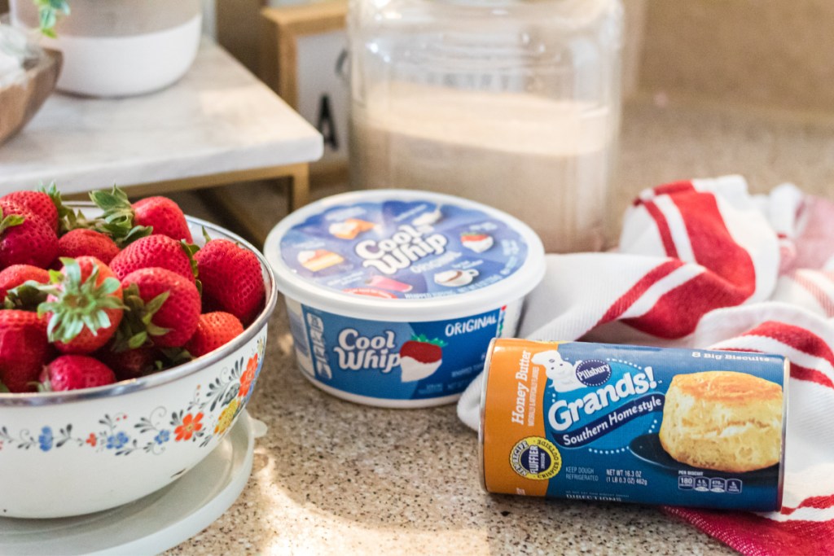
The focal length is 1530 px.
[request] What is the distance between the camera and the pillsbury biscuit can at x=634, y=423?
[reply] about 27.8 inches
[request] What's the distance to the cool whip tub at x=400, y=290 from the camera position?
[reply] about 31.3 inches
[request] what depth is point x=805, y=387 at
[reply] about 30.8 inches
[request] What depth would a depth sensor at the camera report for the red strawberry at x=141, y=215?
[reply] about 29.0 inches
[request] What depth does the camera see point x=251, y=9 at?
[reply] about 43.0 inches
[request] What distance separates point x=291, y=159 from the camera?
[reply] about 34.6 inches
